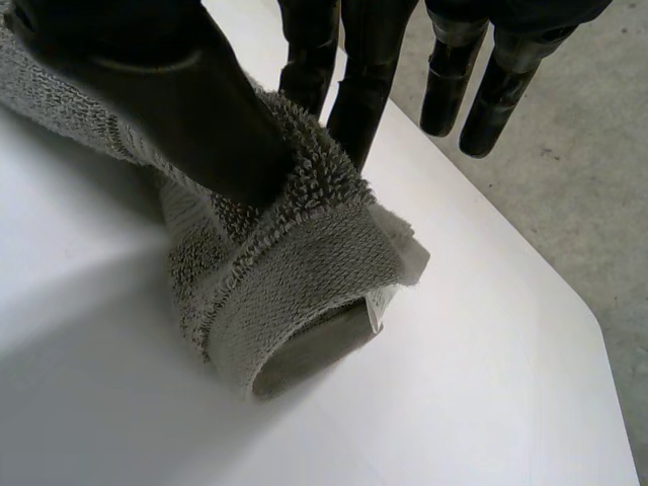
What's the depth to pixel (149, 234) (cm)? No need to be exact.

17 cm.

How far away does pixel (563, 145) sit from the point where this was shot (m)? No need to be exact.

About 0.56 m from the camera.

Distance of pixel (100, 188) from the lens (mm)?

173 mm.

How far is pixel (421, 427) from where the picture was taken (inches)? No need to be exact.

Pixel (421, 427) sits about 8 in away.

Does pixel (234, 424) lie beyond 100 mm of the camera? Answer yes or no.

yes

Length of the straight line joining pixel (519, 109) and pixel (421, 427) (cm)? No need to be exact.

Roughly 53 cm in a straight line.

